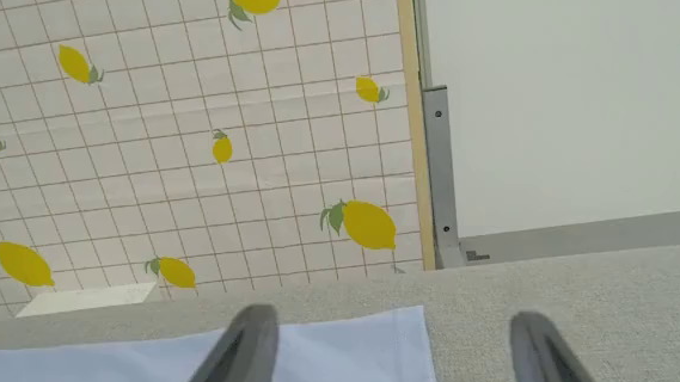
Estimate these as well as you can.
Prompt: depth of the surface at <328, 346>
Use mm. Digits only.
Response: 347

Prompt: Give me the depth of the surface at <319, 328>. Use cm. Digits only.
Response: 36.9

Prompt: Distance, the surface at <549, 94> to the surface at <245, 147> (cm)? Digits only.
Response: 51.9

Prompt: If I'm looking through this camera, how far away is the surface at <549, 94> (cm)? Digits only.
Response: 102.4

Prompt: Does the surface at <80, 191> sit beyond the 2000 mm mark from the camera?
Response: No.

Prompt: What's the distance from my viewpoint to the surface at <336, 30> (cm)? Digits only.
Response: 84.6

